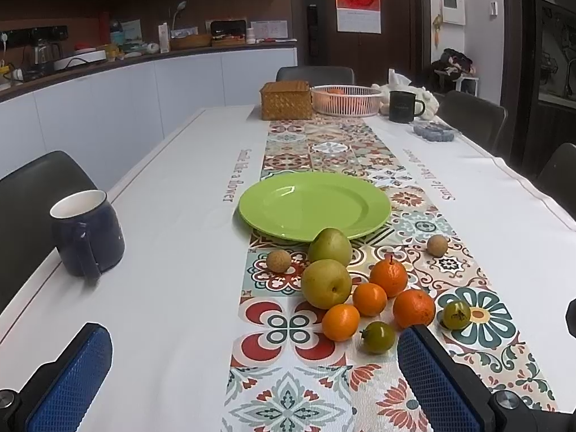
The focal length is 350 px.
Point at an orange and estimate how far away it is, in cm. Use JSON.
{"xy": [341, 322], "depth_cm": 28.6}
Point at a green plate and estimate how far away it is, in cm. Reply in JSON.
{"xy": [291, 207], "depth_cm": 52.0}
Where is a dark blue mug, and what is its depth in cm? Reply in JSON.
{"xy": [87, 234], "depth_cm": 36.8}
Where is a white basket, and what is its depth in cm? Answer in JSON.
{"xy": [329, 99], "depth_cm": 106.8}
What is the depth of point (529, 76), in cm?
141.3
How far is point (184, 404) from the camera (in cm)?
24.9
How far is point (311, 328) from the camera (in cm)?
31.5
